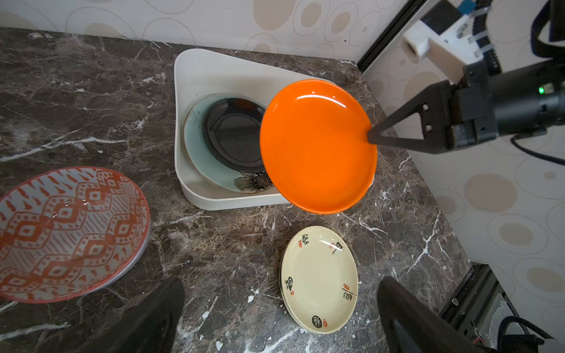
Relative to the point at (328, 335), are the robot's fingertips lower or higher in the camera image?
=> Higher
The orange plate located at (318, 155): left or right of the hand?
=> Right
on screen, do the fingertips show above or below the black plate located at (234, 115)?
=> Below
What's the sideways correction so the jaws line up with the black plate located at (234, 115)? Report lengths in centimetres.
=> 8.3 cm to the left
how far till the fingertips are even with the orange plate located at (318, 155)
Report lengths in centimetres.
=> 17.1 cm
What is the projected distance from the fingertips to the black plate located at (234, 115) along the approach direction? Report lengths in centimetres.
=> 33.1 cm
